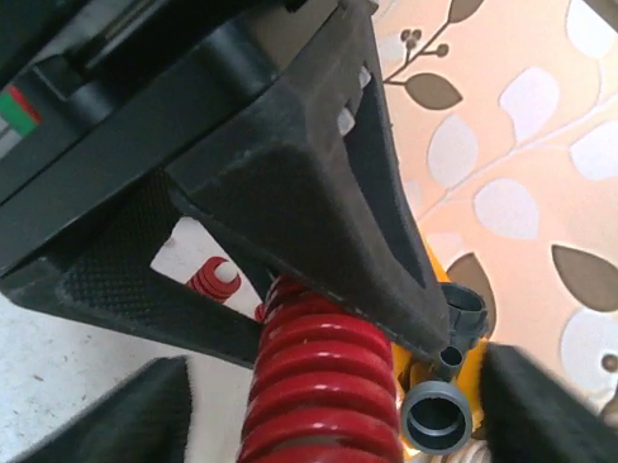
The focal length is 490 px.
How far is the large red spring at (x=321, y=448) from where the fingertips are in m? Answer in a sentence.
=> The large red spring at (x=321, y=448) sits 0.021 m from the gripper's fingertips.
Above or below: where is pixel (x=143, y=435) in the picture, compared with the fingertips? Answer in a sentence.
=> In the picture, pixel (x=143, y=435) is below the fingertips.
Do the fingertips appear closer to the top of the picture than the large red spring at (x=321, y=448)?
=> Yes.
